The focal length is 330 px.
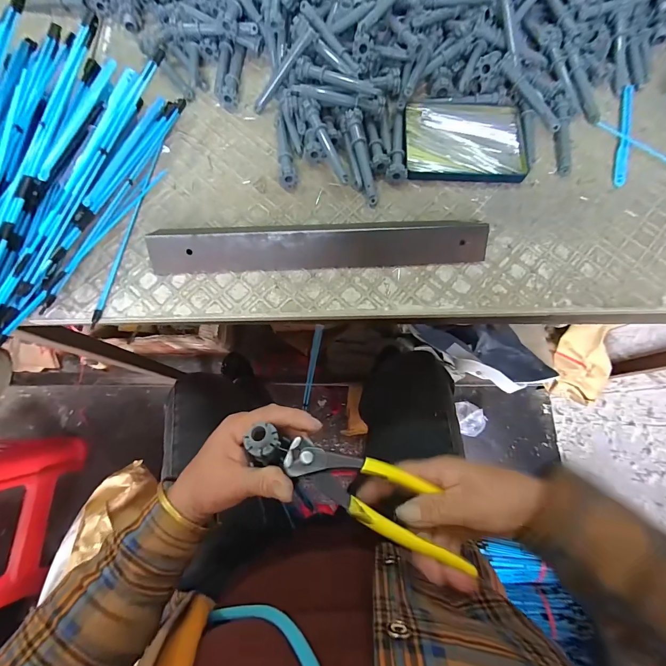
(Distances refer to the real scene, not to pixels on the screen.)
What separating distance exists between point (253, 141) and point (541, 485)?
0.42 meters

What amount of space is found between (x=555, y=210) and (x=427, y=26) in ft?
0.80

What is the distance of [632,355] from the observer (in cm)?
75.9

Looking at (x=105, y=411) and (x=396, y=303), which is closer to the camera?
(x=396, y=303)

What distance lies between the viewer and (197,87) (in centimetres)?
37.3

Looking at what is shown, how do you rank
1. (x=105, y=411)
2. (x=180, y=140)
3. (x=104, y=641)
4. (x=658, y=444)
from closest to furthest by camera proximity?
(x=104, y=641) < (x=180, y=140) < (x=658, y=444) < (x=105, y=411)

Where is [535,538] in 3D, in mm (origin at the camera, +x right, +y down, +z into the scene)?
(154, 157, 249)

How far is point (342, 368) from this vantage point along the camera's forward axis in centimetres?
103.4

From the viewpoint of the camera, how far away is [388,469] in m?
0.26

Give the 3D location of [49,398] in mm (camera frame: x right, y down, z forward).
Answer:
(-888, 204, 1021)

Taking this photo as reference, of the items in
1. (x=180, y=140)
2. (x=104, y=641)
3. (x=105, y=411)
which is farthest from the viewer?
(x=105, y=411)

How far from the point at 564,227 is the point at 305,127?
0.951 ft

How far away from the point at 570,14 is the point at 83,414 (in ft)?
4.48

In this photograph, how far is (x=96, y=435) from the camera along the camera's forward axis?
3.244 feet

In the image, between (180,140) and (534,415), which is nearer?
(180,140)

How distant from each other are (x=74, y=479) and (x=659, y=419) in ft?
4.90

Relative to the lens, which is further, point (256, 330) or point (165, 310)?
point (256, 330)

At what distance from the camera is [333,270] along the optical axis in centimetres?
31.9

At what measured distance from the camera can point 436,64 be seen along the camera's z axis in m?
0.36

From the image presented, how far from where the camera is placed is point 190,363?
1.02 meters

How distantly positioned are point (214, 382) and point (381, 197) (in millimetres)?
429

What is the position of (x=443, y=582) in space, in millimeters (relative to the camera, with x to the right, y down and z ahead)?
(81, 182, 238)

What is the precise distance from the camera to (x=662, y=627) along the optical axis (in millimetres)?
209
